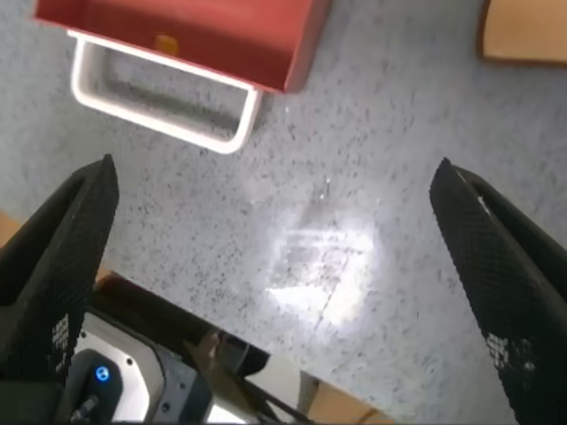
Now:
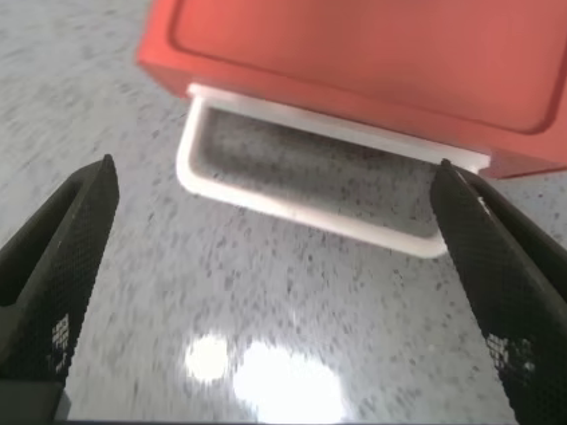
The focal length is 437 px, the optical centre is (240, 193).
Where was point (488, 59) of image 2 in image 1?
out of view
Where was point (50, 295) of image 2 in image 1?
on the gripper
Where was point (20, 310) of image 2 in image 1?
on the gripper
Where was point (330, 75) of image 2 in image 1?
out of view
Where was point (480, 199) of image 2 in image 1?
on the gripper
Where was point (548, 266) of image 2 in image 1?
on the gripper
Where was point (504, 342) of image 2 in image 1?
on the gripper
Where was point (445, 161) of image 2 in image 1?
on the gripper
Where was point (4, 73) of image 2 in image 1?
out of view
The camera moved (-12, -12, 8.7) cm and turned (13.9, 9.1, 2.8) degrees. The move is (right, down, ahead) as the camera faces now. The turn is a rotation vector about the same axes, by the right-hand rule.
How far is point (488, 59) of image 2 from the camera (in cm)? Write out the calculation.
Match in image 1: out of view, so can't triangulate
Estimated depth ~ 18.7 cm
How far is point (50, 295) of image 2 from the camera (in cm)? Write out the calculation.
Match in image 1: it moves with the camera, so can't triangulate
Estimated depth ~ 8.1 cm
